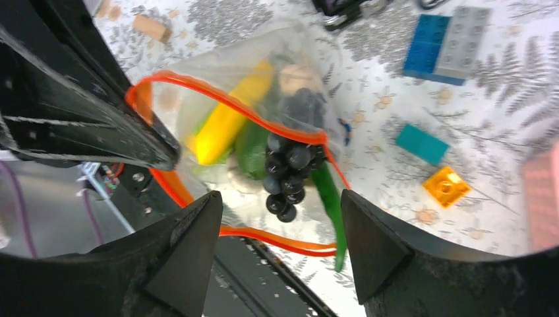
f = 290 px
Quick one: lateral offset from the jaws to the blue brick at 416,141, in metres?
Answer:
Around 0.144 metres to the right.
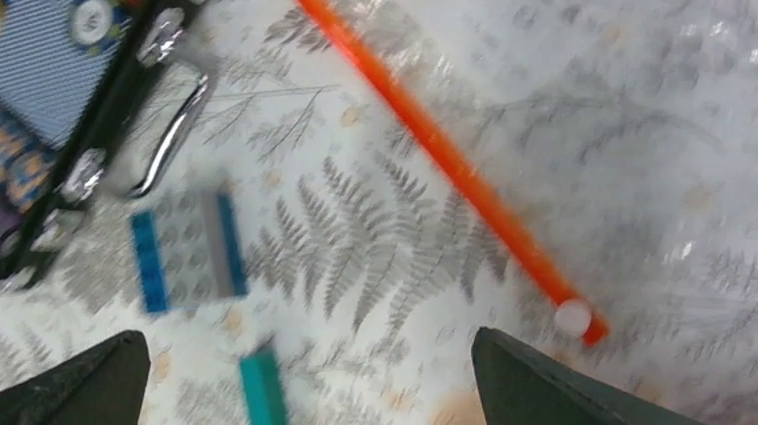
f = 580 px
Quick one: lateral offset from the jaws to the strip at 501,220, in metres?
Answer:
Around 0.097 metres to the right.
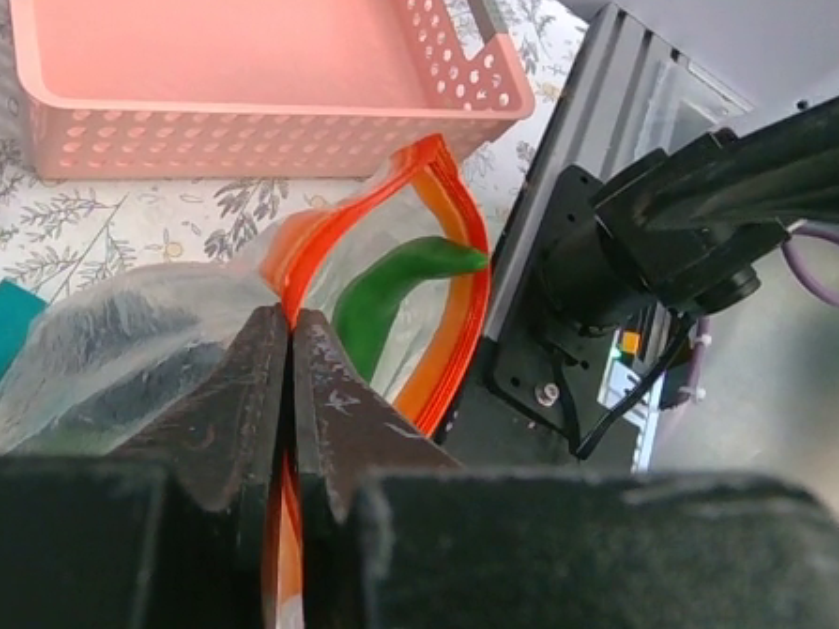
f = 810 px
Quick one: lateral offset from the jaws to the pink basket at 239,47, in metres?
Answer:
Around 0.038 metres to the left.
